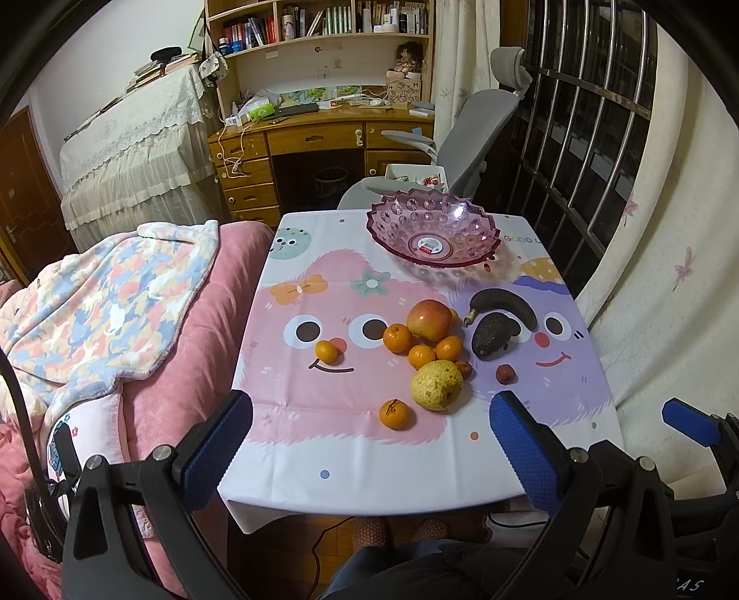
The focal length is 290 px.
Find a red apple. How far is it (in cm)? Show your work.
Position in the image: (429, 319)
Opposite edges: (409, 311), (449, 327)
Size in the image = sqrt((449 - 409)^2 + (327 - 311)^2) = 43 px
Physical size ≈ 6.3 cm
Depth = focal length * physical size / size in the image = 290 * 6.3 / 43 = 42.5 cm
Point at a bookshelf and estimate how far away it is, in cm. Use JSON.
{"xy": [232, 86], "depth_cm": 115.6}
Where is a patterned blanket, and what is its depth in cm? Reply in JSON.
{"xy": [124, 317], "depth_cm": 64.2}
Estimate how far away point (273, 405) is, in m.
0.39
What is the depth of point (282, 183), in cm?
144.1
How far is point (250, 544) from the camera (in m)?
0.72
